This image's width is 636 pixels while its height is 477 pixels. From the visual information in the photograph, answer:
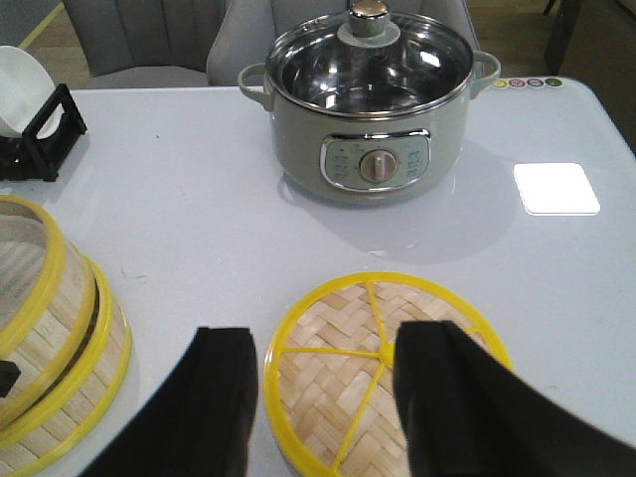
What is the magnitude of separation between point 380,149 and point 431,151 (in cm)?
6.6

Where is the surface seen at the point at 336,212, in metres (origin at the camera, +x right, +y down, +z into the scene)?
(0.027, -0.019, 0.610)

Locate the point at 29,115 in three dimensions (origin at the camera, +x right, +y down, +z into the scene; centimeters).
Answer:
(-39.1, -15.3, 67.7)

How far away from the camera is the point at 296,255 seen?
1.846 ft

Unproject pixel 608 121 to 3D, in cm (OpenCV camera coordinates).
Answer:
(42.3, -15.1, 71.0)

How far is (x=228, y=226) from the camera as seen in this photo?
1.967 ft

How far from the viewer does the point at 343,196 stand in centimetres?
57.6

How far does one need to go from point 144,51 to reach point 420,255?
1170 mm

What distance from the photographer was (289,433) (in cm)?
40.3

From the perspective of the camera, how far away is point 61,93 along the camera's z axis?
683 millimetres

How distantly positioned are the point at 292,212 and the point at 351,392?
0.858 feet

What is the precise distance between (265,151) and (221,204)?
118 millimetres

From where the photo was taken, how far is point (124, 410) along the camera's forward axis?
44.4 cm

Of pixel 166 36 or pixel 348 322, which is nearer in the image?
pixel 348 322

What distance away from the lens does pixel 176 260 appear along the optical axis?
56.5 cm

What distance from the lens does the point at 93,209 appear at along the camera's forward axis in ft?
2.067

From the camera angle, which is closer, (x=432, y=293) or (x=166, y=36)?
(x=432, y=293)

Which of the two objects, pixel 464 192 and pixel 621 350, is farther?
pixel 464 192

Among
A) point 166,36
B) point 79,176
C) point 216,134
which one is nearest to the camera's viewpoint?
point 79,176

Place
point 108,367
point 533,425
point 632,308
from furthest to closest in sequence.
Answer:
point 632,308 > point 108,367 > point 533,425

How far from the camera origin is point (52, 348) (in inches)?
14.38

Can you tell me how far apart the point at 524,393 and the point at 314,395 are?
357 millimetres

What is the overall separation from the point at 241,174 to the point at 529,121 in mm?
425
